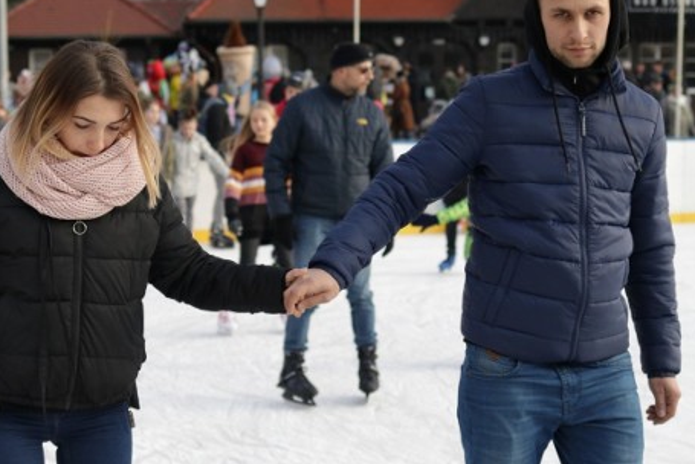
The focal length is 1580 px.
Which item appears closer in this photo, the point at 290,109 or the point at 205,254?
the point at 205,254

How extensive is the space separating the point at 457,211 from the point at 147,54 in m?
32.3

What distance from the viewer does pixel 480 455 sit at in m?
2.92

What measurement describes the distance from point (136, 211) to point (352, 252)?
0.40 metres

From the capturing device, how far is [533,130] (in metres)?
2.90

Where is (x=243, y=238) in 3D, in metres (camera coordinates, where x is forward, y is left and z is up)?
(8.72, 0.57, -0.04)

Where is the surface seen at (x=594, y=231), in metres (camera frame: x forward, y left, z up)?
(2.89, -0.45, 0.00)

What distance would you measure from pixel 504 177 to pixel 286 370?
379 centimetres

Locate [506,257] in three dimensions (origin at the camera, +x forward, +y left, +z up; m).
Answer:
(2.90, -0.29, -0.05)

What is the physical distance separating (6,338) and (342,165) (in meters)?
3.71

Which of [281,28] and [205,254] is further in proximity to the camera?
[281,28]

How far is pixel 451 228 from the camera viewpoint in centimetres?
1188

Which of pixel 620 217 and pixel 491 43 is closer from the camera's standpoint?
pixel 620 217

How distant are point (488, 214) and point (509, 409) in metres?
0.36

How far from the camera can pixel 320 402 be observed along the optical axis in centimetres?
666

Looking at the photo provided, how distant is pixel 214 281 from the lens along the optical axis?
3011mm

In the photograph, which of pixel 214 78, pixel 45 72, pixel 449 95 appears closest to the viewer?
pixel 45 72

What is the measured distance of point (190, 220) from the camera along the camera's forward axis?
13.5m

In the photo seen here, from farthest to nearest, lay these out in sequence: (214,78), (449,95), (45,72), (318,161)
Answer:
(214,78)
(449,95)
(318,161)
(45,72)

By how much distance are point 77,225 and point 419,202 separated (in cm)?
63

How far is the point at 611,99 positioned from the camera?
295 cm

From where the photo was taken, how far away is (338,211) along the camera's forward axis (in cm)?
641

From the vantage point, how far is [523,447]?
290cm
